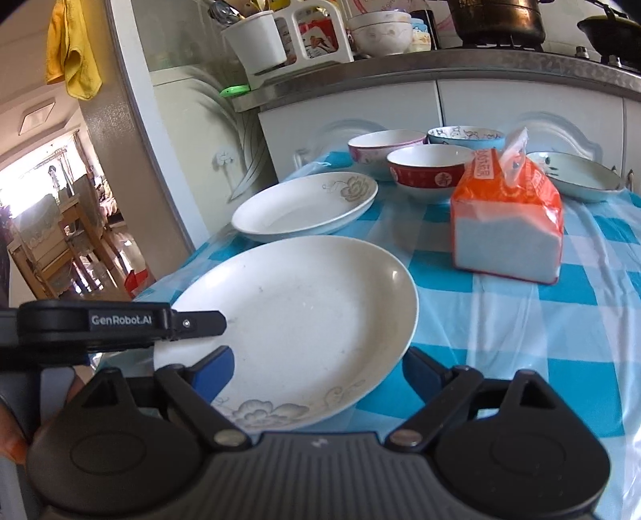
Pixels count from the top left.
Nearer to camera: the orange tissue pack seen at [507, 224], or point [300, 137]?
orange tissue pack seen at [507, 224]
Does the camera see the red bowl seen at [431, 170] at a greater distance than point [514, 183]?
yes
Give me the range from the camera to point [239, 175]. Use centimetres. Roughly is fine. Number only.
66
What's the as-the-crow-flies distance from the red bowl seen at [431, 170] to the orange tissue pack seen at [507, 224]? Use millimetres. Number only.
122
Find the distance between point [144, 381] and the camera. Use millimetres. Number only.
77
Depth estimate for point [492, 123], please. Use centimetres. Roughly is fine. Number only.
40
